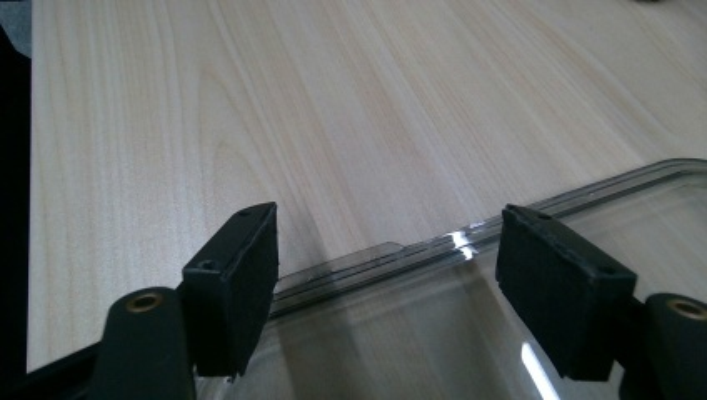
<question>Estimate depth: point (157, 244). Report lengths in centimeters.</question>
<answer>12.1 centimeters</answer>
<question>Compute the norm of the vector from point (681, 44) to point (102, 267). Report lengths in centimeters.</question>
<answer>24.7 centimeters</answer>
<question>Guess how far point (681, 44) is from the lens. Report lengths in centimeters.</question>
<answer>15.9 centimeters</answer>
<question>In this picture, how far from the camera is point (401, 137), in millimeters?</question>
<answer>140 millimeters</answer>
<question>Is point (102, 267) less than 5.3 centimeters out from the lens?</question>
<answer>No</answer>
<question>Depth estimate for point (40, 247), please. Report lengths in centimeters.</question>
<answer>12.1 centimeters</answer>
